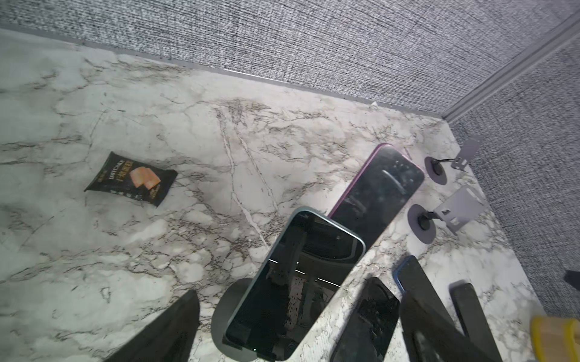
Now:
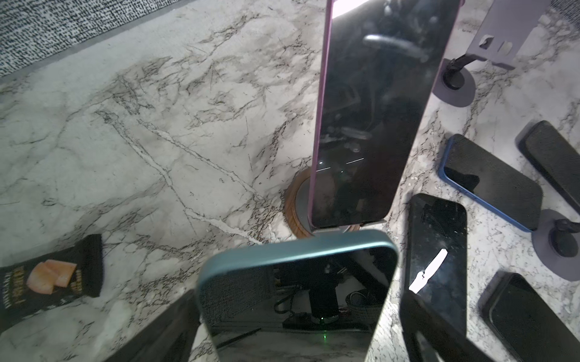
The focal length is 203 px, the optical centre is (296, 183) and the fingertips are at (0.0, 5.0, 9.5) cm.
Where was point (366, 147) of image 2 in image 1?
[362, 216]
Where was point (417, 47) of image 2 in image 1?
[401, 186]
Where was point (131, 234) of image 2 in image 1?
[194, 185]
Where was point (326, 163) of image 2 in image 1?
[339, 217]
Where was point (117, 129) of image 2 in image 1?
[220, 124]
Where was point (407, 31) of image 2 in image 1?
[400, 178]
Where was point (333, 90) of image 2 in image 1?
[359, 181]
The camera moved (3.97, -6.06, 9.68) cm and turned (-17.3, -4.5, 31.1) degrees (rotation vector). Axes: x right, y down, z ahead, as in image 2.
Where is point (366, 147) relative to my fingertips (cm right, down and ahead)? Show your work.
Same point in image 1: (362, 216)
Lens distortion: small, but non-square pixels can throw off triangulation
Estimated depth ~ 13.1 cm
Right of the camera = (x - centre x) * depth / focal length = (366 - 296) * 13.1 / 203 = 4.5 cm
Down from the camera = (y - centre y) * depth / focal length = (147 - 183) * 13.1 / 203 = -2.3 cm
From the fingertips = (right, down, depth) - fingertips = (4.5, -2.3, 13.1) - (0.0, 5.0, 9.5) = (4.5, -7.3, 3.6) cm
Would closing now pinch that exact spot? no
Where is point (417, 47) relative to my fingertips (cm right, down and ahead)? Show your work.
Same point in image 1: (401, 186)
Lens distortion: small
Corrected for the turn = (401, 186) rotated by (17.3, 4.5, -31.1) degrees = (399, 56)
Shift in x = 399 - 417 = -18 px
Pixels from centre = 399 - 296 = 103 px
Depth = (focal length * move right - pixels from centre * move ahead) / shift = (203 * 3.97 - 103 * 9.68) / (-18) = (805.91 - 997.04) / (-18) = -191.13 / (-18) = 10.6 cm
Right of the camera ~ 6.3 cm
Down from the camera ~ -6.7 cm
From the fingertips = (right, down, depth) - fingertips = (6.3, -6.7, 10.6) - (0.0, 5.0, 9.5) = (6.3, -11.7, 1.1) cm
Would closing now pinch that exact spot? no
